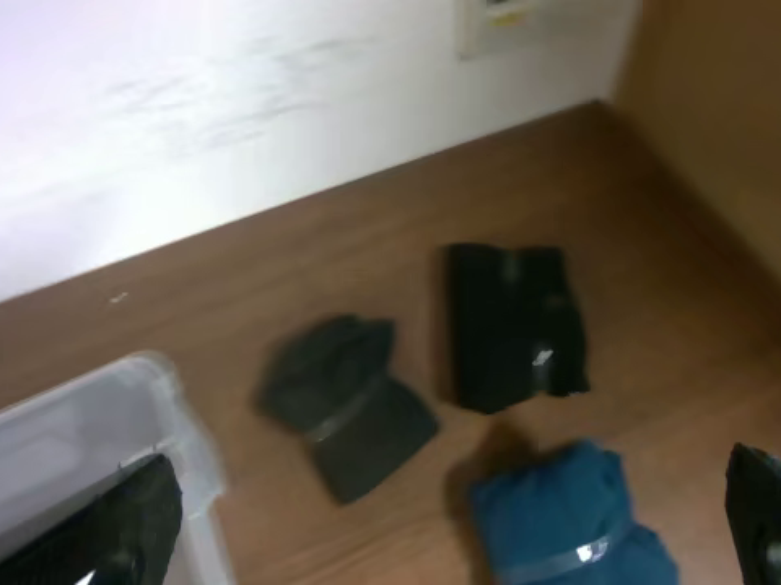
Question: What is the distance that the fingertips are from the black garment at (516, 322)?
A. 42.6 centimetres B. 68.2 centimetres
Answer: A

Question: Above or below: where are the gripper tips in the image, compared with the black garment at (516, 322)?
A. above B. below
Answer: B

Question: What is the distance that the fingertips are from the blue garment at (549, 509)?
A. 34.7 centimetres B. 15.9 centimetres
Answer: A

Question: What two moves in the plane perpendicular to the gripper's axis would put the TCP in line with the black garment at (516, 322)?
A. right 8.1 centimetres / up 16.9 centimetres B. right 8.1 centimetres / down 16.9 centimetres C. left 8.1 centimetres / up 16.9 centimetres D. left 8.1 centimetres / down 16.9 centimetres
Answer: B

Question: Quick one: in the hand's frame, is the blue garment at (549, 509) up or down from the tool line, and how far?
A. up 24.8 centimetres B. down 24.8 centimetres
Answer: B

